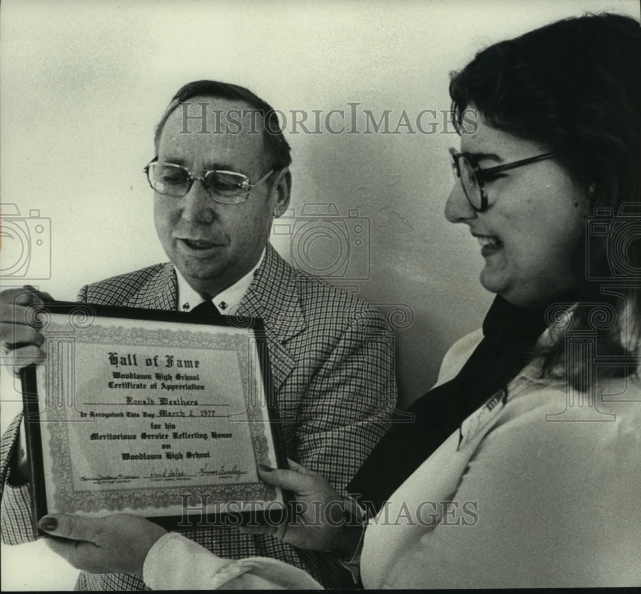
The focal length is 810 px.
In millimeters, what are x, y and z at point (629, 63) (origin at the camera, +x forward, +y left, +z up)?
(2283, -868, 654)

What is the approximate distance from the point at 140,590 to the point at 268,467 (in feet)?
1.54

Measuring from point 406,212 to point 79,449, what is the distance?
108 centimetres

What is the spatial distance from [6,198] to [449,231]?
1229mm

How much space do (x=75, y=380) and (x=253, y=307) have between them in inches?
19.8

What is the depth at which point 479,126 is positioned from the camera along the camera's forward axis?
7.39 ft

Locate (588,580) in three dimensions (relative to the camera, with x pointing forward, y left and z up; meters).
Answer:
(2.20, -0.73, -0.77)

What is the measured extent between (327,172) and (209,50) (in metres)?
0.47

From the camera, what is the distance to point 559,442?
7.25 feet

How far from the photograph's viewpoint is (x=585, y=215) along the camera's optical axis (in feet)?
7.32

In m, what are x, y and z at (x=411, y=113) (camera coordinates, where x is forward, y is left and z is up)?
(2.29, -0.25, 0.51)

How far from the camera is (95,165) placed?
225 cm

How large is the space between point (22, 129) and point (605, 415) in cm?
179

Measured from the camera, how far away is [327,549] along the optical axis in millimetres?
2178

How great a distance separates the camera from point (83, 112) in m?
2.26

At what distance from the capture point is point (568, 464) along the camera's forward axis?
221 centimetres

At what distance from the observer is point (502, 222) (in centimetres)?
223

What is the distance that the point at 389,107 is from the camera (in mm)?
2285
